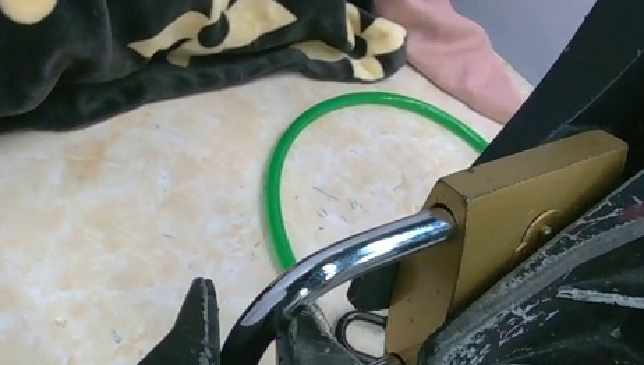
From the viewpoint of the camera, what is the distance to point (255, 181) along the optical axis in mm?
519

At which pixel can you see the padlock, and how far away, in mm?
(508, 233), 132 mm

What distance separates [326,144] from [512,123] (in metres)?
0.419

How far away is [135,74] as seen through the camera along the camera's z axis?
0.515 meters

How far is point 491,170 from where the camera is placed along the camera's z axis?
130mm

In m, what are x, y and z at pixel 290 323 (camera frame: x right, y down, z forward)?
(-0.006, 0.026, 0.108)

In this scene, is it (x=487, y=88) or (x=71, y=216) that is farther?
(x=487, y=88)

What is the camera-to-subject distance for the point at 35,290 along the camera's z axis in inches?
15.25

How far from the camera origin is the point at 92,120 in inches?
19.11

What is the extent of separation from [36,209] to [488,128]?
1.578 ft

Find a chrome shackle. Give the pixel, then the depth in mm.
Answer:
[340,263], 121 mm

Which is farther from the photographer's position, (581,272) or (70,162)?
(70,162)

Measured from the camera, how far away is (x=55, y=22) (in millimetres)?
378

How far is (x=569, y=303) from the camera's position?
14.5 cm

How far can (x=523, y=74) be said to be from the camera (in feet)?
2.784

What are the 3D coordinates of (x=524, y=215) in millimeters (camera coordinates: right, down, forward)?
(43, 7, 133)

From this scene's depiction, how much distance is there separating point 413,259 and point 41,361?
31.5 centimetres

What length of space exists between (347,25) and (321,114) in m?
0.097

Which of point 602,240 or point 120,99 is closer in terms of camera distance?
point 602,240
